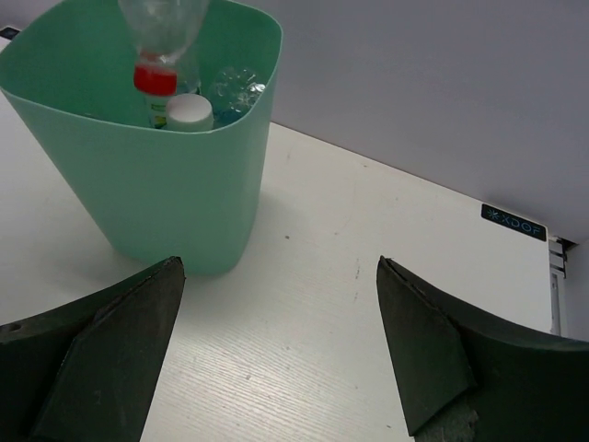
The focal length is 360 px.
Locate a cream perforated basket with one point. Not in this picture.
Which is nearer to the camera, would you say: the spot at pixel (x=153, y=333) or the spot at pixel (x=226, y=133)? The spot at pixel (x=153, y=333).
